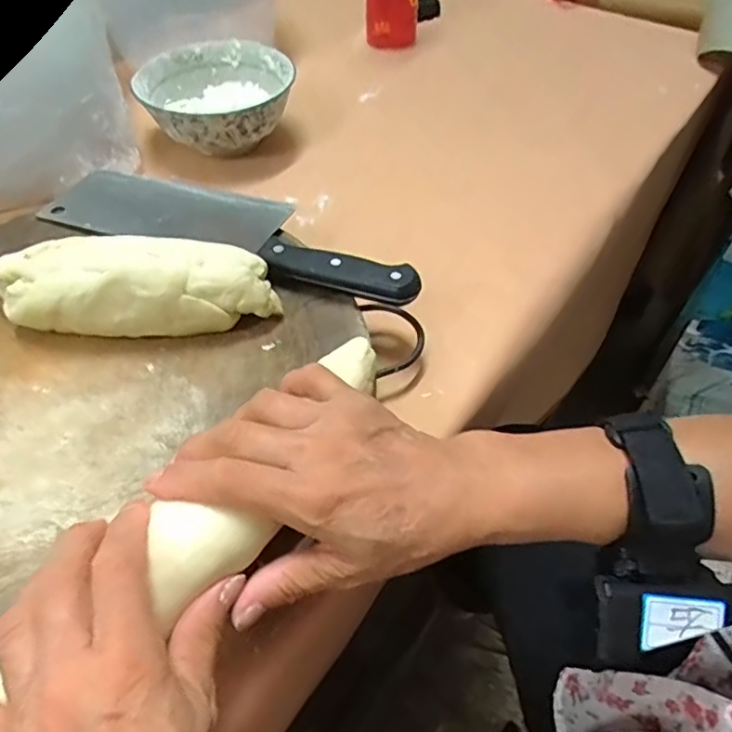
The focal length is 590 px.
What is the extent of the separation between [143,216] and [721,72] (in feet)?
2.197

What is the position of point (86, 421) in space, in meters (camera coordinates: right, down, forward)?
(-0.154, 0.030, 0.327)

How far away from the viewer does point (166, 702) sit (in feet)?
0.667

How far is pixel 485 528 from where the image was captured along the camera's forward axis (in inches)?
10.24

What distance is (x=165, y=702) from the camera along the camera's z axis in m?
0.203

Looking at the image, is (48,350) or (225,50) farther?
(225,50)

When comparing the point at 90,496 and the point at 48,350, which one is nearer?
the point at 90,496

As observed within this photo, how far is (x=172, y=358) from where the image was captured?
35.7 cm

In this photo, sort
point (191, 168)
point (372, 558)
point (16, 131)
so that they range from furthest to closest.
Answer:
point (191, 168), point (16, 131), point (372, 558)

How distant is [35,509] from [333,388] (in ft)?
0.525

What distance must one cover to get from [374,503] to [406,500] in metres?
0.015

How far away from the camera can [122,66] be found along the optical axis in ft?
2.339

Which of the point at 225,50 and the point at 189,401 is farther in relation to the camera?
the point at 225,50

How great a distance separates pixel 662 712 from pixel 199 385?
1.065 ft

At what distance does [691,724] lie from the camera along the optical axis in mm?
321

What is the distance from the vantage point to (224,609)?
0.247 metres

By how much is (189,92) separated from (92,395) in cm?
39.6

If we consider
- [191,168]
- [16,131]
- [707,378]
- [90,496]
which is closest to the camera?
[90,496]

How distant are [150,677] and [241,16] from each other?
75.0 cm

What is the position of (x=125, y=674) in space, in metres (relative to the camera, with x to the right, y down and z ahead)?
(-0.082, 0.106, 0.203)

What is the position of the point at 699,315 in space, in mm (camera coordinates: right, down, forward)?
(499, -76, 889)

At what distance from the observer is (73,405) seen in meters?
0.334

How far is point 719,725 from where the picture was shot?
30.4 centimetres
